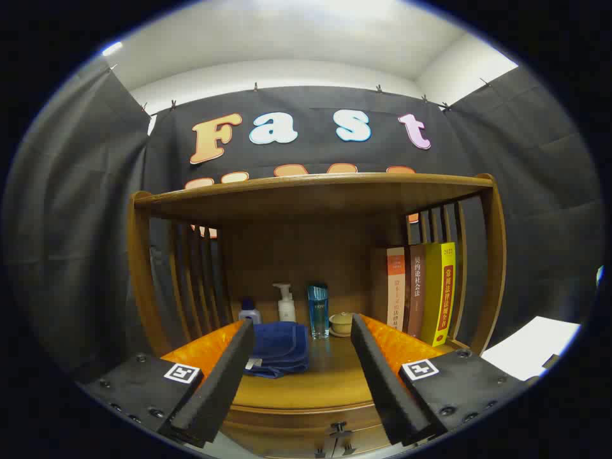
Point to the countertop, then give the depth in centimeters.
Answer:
(306, 382), 28.5 centimeters

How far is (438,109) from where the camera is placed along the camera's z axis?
0.925 meters

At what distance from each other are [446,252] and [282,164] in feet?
2.327

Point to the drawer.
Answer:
[306, 422]

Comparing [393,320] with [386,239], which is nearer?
[393,320]

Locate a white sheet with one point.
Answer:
(530, 347)

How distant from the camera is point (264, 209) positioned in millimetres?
359

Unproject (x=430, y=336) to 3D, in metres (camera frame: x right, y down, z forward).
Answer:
(0.282, 0.269, 0.343)

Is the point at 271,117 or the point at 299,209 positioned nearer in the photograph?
the point at 299,209

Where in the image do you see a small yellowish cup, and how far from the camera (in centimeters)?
(341, 322), 46.6 centimeters

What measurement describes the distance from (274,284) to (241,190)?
375 mm

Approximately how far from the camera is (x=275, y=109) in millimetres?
868

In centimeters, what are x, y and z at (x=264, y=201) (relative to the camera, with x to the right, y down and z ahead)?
(-6.1, -4.8, 30.4)

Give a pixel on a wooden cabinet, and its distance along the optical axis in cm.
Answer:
(313,191), 26.9 cm

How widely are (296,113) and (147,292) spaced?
1.009 metres

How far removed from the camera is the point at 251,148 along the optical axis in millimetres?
836

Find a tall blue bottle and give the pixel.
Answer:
[318,311]

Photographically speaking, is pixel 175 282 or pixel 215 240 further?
pixel 215 240

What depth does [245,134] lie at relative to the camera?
84.5 cm

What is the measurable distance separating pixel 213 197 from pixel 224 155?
2.351ft

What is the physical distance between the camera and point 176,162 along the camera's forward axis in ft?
2.708

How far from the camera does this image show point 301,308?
543mm

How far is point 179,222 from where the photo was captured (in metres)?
0.343
